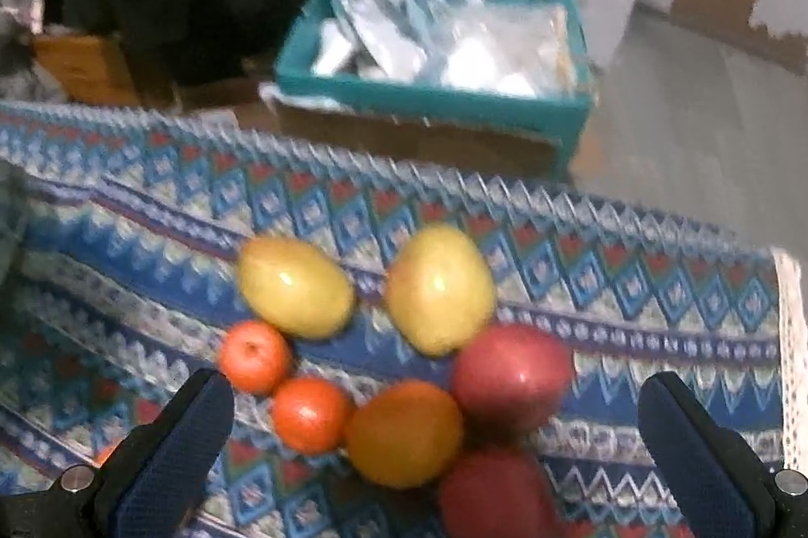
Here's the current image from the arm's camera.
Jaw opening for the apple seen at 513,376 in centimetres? 6.5 centimeters
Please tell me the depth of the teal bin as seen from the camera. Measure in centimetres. 51.2 centimeters
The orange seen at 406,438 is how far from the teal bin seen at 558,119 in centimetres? 38.5 centimeters
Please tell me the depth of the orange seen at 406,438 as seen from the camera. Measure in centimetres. 24.0 centimeters
